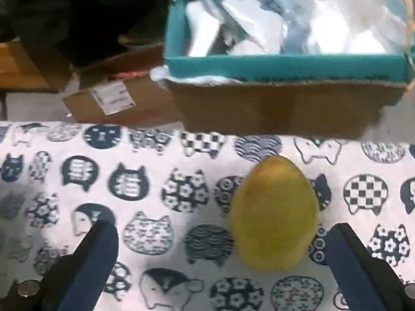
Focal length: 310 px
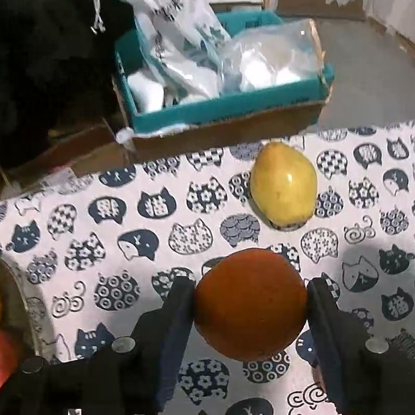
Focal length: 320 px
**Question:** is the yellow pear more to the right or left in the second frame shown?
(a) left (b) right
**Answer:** (b) right

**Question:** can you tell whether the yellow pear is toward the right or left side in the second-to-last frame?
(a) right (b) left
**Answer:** (a) right

